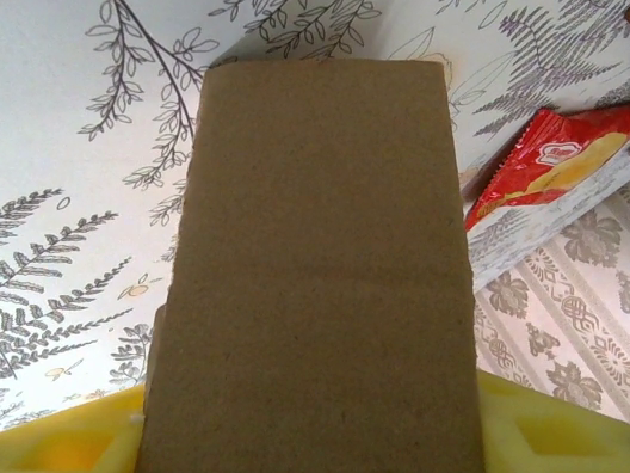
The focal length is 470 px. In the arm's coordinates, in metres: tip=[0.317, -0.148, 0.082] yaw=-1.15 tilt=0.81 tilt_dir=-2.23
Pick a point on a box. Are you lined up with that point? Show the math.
Box: at (313, 370)
Where the gripper would land if it went straight down: (186, 143)
Offset right in the picture ≈ 0.001 m
Offset up in the picture ≈ 0.025 m (measured in the arm's xy plane; from this camera angle, the point appears below the landing spot)
Picture right, in the arm's axes = (cos(yaw), sin(yaw)) = (cos(-1.15), sin(-1.15)) = (0.408, -0.913)
Picture up, in the arm's axes = (-sin(yaw), cos(yaw)) = (0.913, 0.408)
Move = offset right × picture right + offset up × picture up = 0.001 × (0.408, -0.913) + 0.025 × (0.913, 0.408) = (0.023, 0.009) m
Target = tip + move = (0.317, -0.148) + (0.023, 0.009) = (0.340, -0.139) m
Length of the move = √(0.023² + 0.009²) = 0.025 m
Lined up (within 0.02 m)? 0.025 ≥ 0.02, so no
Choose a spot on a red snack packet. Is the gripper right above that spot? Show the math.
Red snack packet: at (560, 152)
Where the gripper would land if it went straight down: (186, 143)
Offset right in the picture ≈ 0.155 m
Offset up in the picture ≈ -0.084 m
Picture right, in the arm's axes = (cos(yaw), sin(yaw)) = (cos(-1.15), sin(-1.15)) = (0.408, -0.913)
Picture up, in the arm's axes = (-sin(yaw), cos(yaw)) = (0.913, 0.408)
Move = offset right × picture right + offset up × picture up = 0.155 × (0.408, -0.913) + (-0.084) × (0.913, 0.408) = (-0.013, -0.176) m
Target = tip + move = (0.317, -0.148) + (-0.013, -0.176) = (0.304, -0.324) m
Length of the move = √((-0.013)² + (-0.176)²) = 0.176 m
Lined up (within 0.02 m)? 0.176 ≥ 0.02, so no
